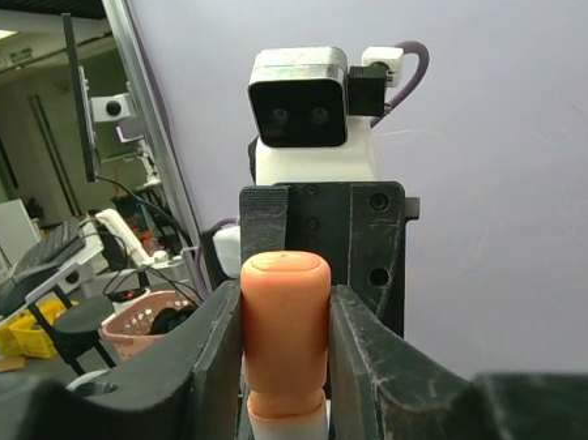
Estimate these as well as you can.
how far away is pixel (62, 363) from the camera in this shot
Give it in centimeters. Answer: Estimated at 336.8 centimetres.
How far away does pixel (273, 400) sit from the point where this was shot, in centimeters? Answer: It's 14.5 centimetres away.
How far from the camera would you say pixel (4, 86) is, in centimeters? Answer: 509.2 centimetres.
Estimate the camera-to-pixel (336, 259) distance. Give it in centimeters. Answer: Pixel (336, 259) sits about 23.0 centimetres away.
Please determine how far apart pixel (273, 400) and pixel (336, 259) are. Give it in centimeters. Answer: Roughly 9.5 centimetres in a straight line.
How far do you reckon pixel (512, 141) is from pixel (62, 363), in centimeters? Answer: ~341.6 centimetres
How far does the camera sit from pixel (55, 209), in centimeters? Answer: About 528.2 centimetres.
